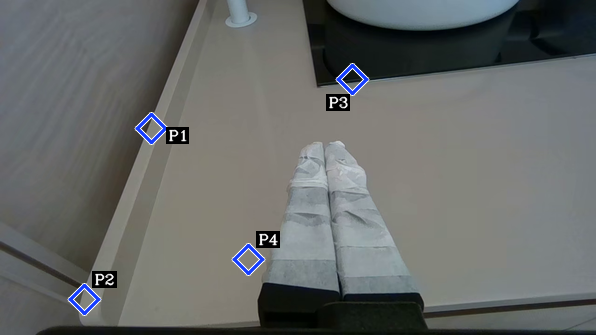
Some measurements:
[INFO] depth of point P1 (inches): 13.5
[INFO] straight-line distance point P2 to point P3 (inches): 14.1
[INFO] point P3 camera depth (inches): 15.5
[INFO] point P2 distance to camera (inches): 9.0
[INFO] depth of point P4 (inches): 10.3
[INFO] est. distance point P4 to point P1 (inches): 7.7
